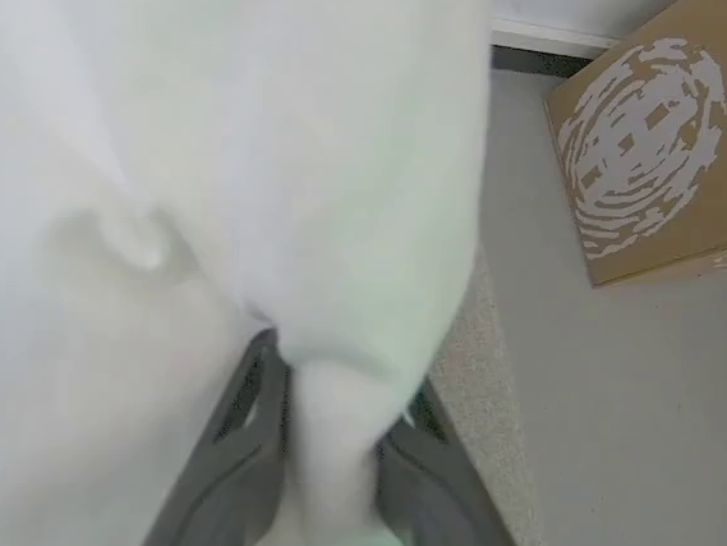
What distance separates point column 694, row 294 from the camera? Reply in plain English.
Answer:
78.8 centimetres, roughly.
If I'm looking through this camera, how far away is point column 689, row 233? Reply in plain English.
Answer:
Approximately 61.7 centimetres.
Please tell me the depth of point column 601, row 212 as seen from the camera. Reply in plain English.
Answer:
70.3 centimetres from the camera.
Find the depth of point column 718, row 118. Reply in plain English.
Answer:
Maybe 58.1 centimetres.
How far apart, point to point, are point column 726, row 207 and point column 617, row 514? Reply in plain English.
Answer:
Roughly 32.0 centimetres.
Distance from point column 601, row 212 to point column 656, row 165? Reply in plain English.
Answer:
Around 8.1 centimetres.
